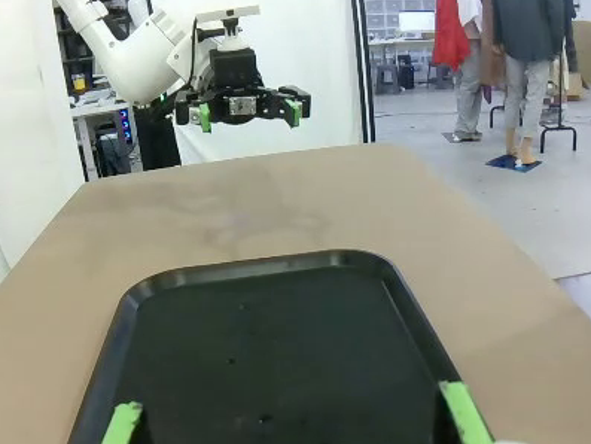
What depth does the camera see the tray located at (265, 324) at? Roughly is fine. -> 0.45 metres
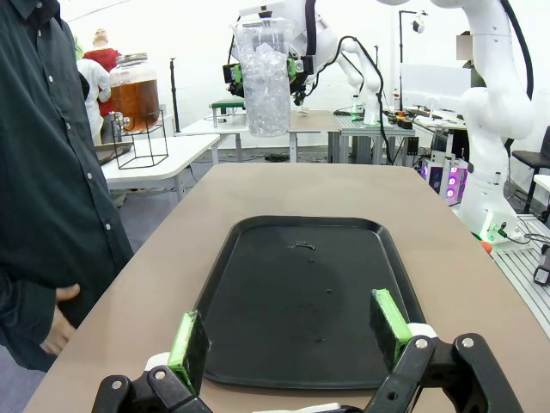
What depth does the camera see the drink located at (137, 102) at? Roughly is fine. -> 0.86 metres
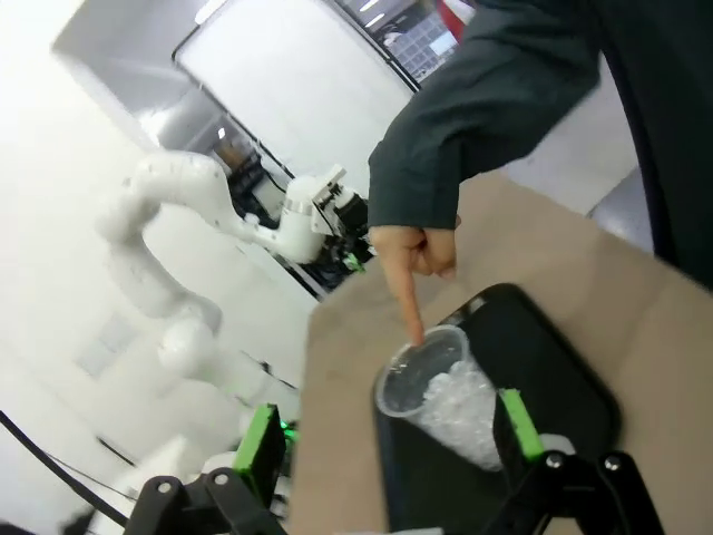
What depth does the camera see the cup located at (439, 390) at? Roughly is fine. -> 0.29 metres
